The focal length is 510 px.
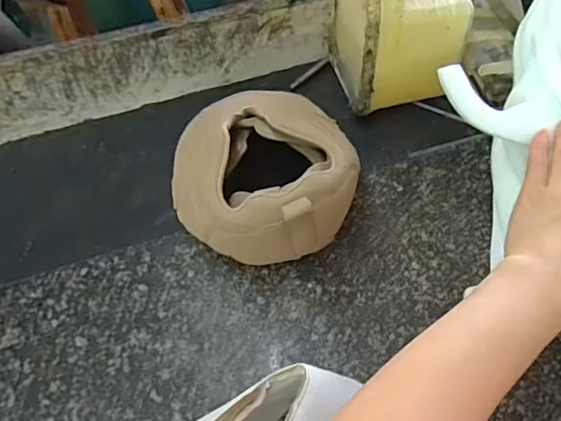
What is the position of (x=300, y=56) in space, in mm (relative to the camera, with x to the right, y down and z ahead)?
(27, -186, 633)

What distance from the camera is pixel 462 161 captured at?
19.75 inches

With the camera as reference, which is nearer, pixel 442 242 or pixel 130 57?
pixel 442 242

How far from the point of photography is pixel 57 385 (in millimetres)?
438

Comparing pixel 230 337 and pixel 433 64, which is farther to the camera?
pixel 433 64

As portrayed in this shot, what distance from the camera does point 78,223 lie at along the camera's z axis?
1.779ft

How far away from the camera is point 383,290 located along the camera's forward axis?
437mm

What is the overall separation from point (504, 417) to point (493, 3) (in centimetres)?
47.4

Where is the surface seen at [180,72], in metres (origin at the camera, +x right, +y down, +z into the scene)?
(-0.109, -0.155, 0.612)

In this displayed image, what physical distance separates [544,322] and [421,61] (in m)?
0.341

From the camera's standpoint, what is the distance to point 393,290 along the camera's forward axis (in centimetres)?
43.6

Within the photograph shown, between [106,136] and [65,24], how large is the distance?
78.8cm

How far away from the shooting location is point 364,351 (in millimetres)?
410

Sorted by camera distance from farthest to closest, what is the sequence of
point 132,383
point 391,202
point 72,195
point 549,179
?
point 72,195, point 391,202, point 132,383, point 549,179

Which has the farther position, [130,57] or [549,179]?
[130,57]

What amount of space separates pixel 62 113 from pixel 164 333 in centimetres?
30.2

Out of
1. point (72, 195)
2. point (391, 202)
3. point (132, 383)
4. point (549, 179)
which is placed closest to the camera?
point (549, 179)

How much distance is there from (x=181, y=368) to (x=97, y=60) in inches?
13.22

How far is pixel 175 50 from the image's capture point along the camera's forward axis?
58.8cm

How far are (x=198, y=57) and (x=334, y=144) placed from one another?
259mm

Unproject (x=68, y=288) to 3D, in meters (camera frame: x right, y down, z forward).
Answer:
(-0.185, 0.070, 0.488)

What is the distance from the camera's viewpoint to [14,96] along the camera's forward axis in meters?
0.585

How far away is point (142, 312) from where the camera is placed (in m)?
0.463
